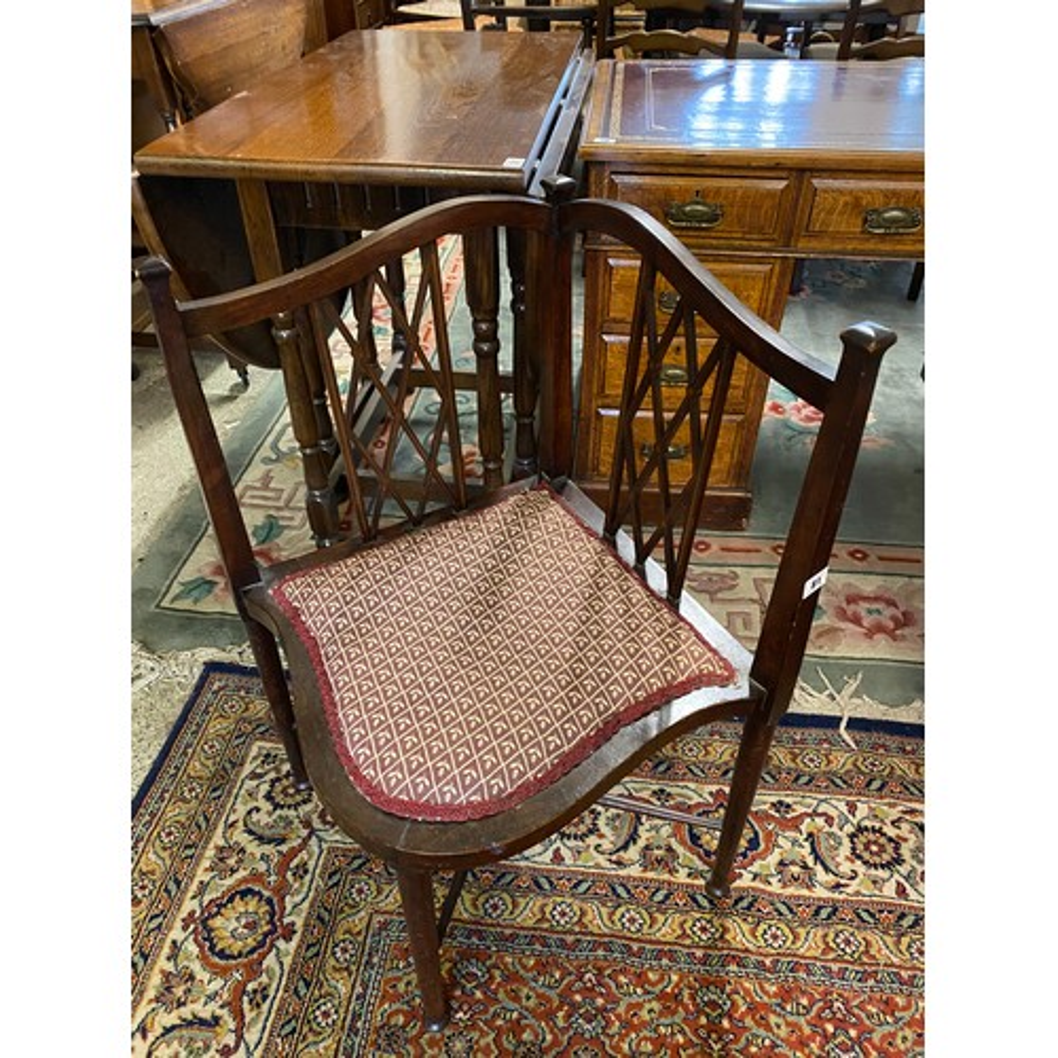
The upholstered seat cushion measures 0.45 m across.
The camera's distance to the pedestal desk comes out to 1.78 m.
Between the patterned rug near x=538, y=913 and the upholstered seat cushion, the one more in the foreground is the upholstered seat cushion.
